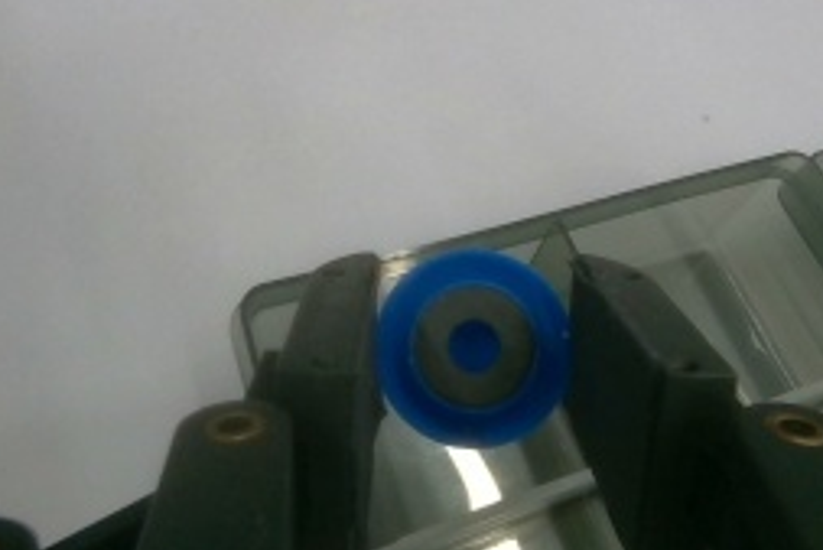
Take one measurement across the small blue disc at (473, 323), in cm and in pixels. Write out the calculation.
Physical size ≈ 2.3 cm
Endpoints: (473, 252), (473, 444)
Apparent size = 444 - 252 = 192 px
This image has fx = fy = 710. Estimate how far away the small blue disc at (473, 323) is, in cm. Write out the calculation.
Distance = focal length * physical size / apparent size = 710 * 2.3 / 192 = 8.5 cm
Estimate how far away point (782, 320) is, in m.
0.184
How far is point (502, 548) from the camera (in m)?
0.149
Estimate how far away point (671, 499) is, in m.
0.071
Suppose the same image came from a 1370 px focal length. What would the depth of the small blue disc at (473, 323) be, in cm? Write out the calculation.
Distance = focal length * physical size / apparent size = 1370 * 2.3 / 192 = 16.4 cm
